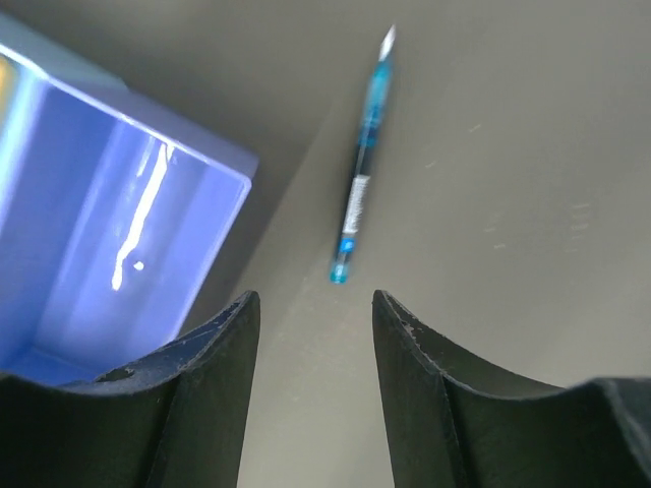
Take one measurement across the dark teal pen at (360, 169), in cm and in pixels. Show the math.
Actual size: about 13.4 cm
Endpoints: (336, 283), (392, 25)
Size in pixels = sqrt((392 - 336)^2 + (283 - 25)^2) = 264 px
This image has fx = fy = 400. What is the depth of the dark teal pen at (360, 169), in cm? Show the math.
Distance = focal length * actual size / size in pixels = 400 * 13.4 / 264 = 20.3 cm
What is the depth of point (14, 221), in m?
0.15
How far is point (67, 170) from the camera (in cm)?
17.1
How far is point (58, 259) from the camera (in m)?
0.21
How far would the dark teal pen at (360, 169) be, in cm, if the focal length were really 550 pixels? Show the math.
Distance = focal length * actual size / size in pixels = 550 * 13.4 / 264 = 27.9 cm
